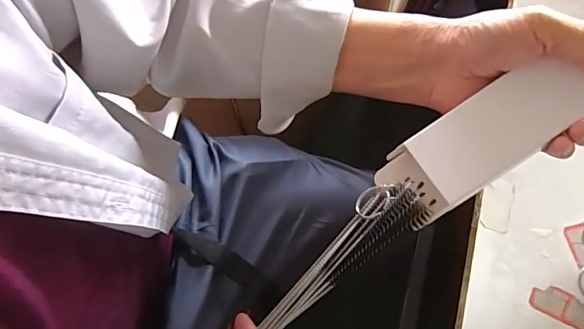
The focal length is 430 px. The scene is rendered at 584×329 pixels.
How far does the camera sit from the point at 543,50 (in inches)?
9.90

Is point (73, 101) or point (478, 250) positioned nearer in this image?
point (73, 101)

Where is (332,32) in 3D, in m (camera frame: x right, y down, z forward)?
(0.029, -0.094, 0.305)

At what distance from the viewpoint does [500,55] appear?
0.863 ft

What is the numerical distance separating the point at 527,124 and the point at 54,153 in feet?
0.88

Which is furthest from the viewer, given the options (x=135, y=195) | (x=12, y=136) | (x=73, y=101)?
(x=135, y=195)

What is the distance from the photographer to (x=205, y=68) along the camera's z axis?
33.4 cm

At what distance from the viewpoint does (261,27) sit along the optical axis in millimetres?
314

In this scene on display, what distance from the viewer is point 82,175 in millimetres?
233

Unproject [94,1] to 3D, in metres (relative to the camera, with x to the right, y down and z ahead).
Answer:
(-0.112, -0.092, 0.250)

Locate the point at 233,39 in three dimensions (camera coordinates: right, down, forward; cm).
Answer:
(-4.3, -9.3, 32.1)

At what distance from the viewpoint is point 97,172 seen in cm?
24.1

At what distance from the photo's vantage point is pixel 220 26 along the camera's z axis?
31.8 cm

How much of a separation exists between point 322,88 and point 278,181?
6.85 inches

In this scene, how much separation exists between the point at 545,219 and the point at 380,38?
0.20 m

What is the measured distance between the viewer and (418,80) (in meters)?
0.30

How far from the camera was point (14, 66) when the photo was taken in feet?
0.67

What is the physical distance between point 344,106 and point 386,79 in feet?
2.47

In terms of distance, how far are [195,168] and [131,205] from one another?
19.8cm

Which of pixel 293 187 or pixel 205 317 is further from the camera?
pixel 293 187

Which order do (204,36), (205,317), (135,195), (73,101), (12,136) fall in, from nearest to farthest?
(12,136) → (73,101) → (135,195) → (204,36) → (205,317)

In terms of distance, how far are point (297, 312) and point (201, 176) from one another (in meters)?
0.21
